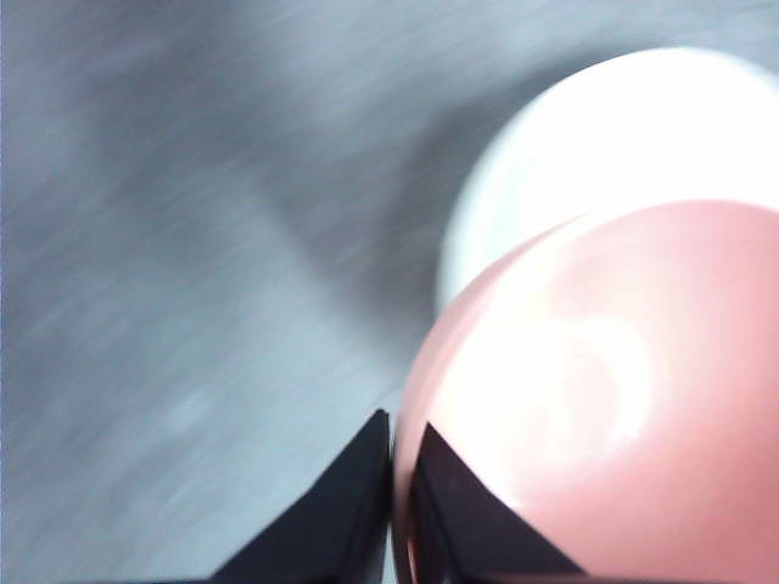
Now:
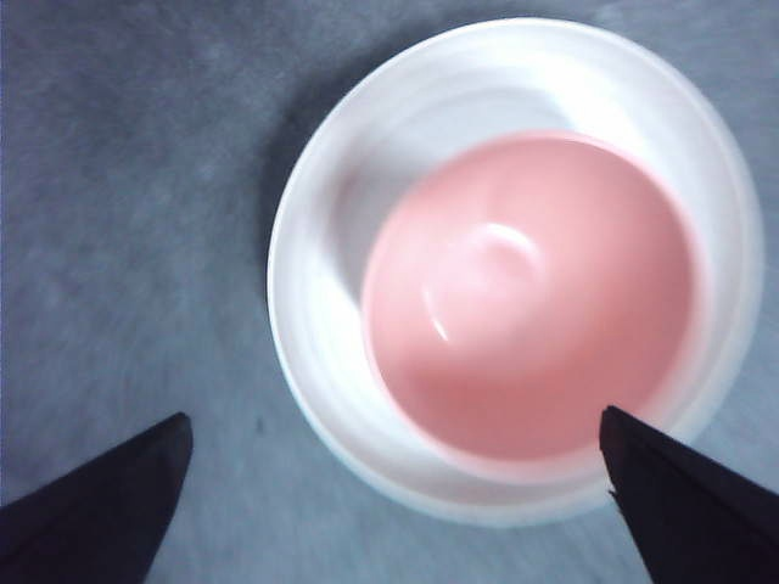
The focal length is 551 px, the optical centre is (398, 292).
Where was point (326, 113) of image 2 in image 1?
[504, 113]
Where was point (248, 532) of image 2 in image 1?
hidden
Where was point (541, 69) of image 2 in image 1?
[697, 115]
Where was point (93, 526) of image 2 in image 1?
on the gripper
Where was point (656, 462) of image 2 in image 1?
on the gripper
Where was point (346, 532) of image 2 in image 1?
hidden
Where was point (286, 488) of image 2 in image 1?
hidden
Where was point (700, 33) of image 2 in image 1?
out of view
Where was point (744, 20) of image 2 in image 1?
out of view
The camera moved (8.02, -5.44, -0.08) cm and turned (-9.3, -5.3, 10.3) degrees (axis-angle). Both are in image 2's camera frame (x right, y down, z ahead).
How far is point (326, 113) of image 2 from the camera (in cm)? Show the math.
Same point in image 1: (504, 113)
Lens distortion: small
With the camera's turn undone = (504, 113) rotated by (9.3, 5.3, -10.3) degrees = (522, -20)
Disparity in x = 522 - 326 = 196 px
Pixels from centre = 522 - 398 = 124 px
Depth = (focal length * move right - pixels from centre * move ahead) / disparity = (551 * 8.02 - 124 * (-0.08)) / 196 = (4419.02 - (-9.92)) / 196 = 4428.94 / 196 = 22.6 cm
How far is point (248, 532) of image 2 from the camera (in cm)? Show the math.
Same point in image 1: hidden, so can't triangulate
Depth by eye ~ 24.7 cm
